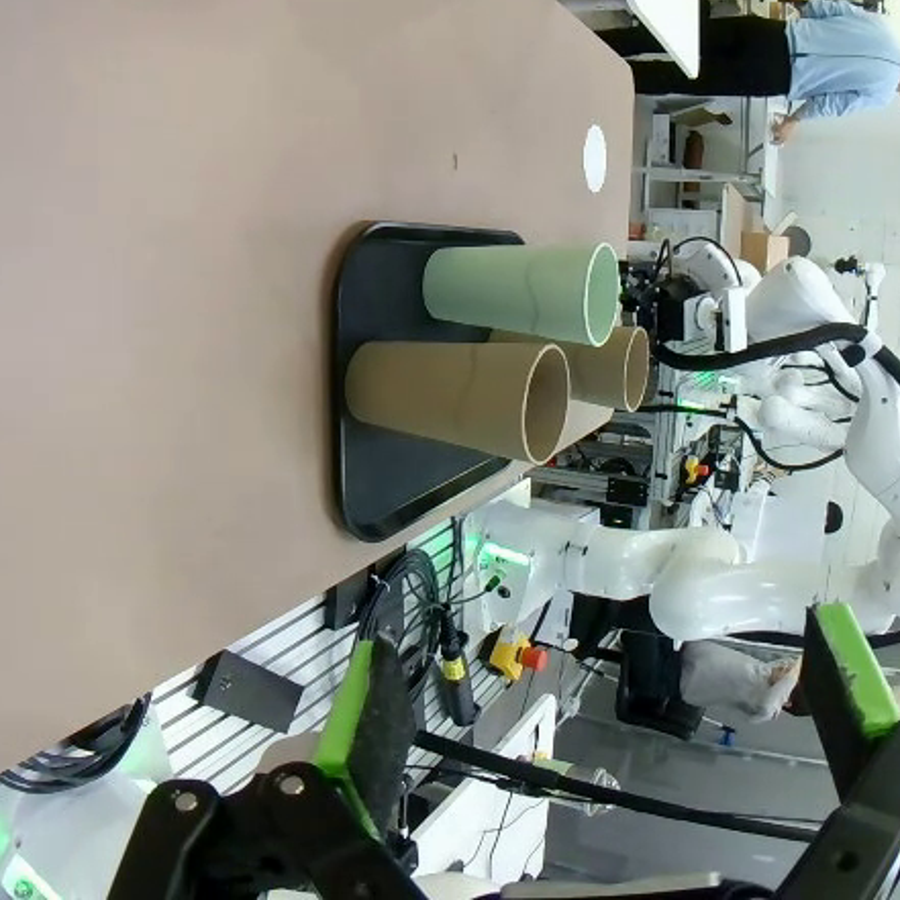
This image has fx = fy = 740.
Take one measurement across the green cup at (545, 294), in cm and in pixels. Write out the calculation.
Physical size ≈ 17.2 cm
Opposite edges: (423, 294), (617, 294)
Size in pixels = 617 - 423 = 194 px
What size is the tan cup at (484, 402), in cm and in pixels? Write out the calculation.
Physical size ≈ 17.0 cm
Opposite edges: (347, 402), (568, 402)
Size in pixels = 568 - 347 = 221 px
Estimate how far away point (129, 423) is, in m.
0.37
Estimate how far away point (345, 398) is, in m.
0.56
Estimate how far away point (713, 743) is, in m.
4.11
